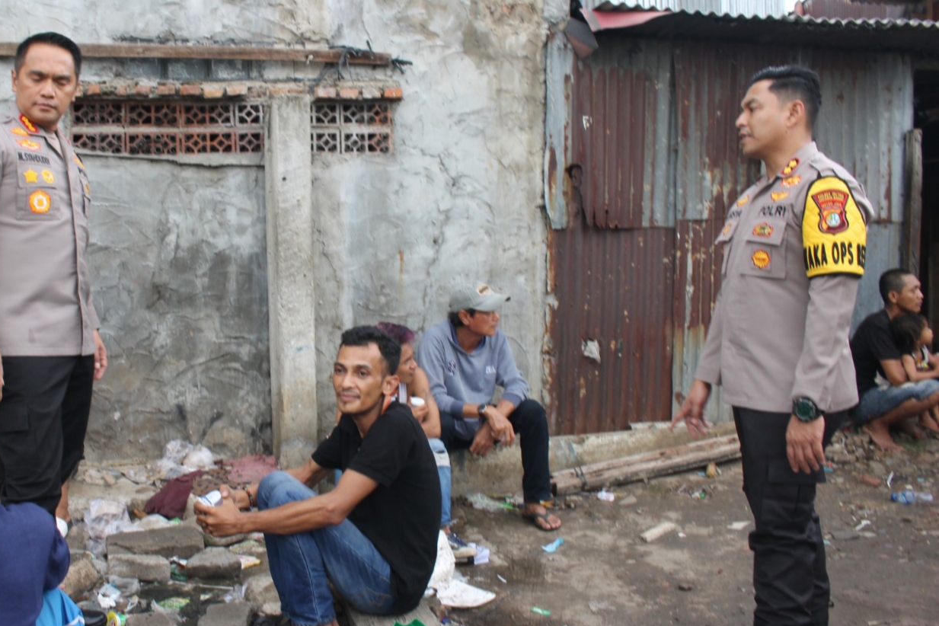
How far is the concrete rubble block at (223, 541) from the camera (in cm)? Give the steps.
Edge pixels: (203, 538), (248, 538)
Real size: about 22.0 cm
Size in pixels = 248 - 203 = 45 px
Focal length: about 870 px
Depth = focal length * real size / size in pixels = 870 * 22.0 / 45 = 425.3 cm
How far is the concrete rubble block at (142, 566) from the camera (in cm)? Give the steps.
Edge pixels: (106, 567), (171, 569)
Real size: about 28.1 cm
Size in pixels = sqrt((171 - 106)^2 + (569 - 567)^2) = 65 px
Depth = focal length * real size / size in pixels = 870 * 28.1 / 65 = 376.1 cm
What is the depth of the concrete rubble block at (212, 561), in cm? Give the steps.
Edge pixels: (184, 564), (241, 564)
Real size: about 24.9 cm
Size in pixels = 241 - 184 = 57 px
Depth = focal length * real size / size in pixels = 870 * 24.9 / 57 = 380.1 cm
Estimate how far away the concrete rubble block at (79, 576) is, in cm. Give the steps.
Edge pixels: (91, 561), (65, 593)
Real size: about 17.0 cm
Size in pixels = sqrt((91 - 65)^2 + (593 - 561)^2) = 41 px
Depth = focal length * real size / size in pixels = 870 * 17.0 / 41 = 360.7 cm
